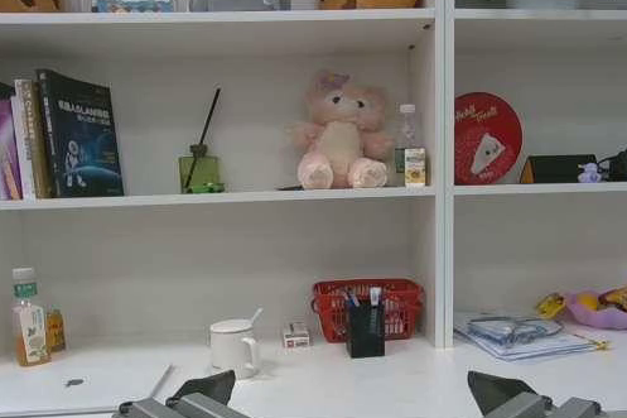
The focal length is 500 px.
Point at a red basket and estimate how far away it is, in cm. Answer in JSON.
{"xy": [403, 296], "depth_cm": 110.2}
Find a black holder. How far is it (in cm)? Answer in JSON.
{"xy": [363, 320], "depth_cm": 100.5}
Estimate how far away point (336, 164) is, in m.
1.08
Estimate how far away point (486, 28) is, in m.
1.02
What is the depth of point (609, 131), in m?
1.25
